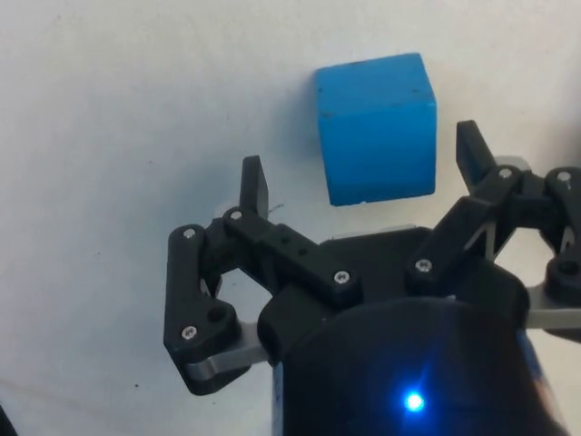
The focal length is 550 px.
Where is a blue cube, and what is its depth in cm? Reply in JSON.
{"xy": [376, 127], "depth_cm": 23.7}
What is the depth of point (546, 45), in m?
0.263
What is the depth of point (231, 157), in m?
0.307
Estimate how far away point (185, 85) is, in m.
0.281
